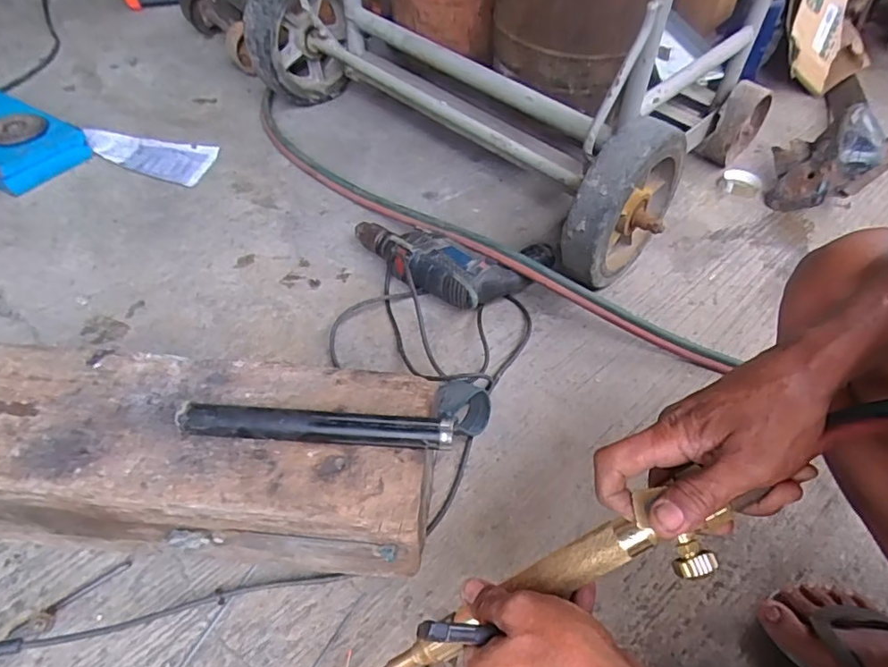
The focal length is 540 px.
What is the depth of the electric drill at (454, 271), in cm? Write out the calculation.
Edge pixels: (356, 236), (554, 261)
Physical span ≈ 30.1 cm
Span in the image = √((554 - 356)² + (261 - 236)²) = 200 px
Depth = focal length × physical span / span in the image = 540 × 30.1 / 200 = 81.3 cm
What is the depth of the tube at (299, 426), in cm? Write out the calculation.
Edge pixels: (178, 418), (454, 435)
Physical span ≈ 24.0 cm
Span in the image = √((454 - 178)² + (435 - 418)²) = 277 px
Depth = focal length × physical span / span in the image = 540 × 24.0 / 277 = 46.8 cm
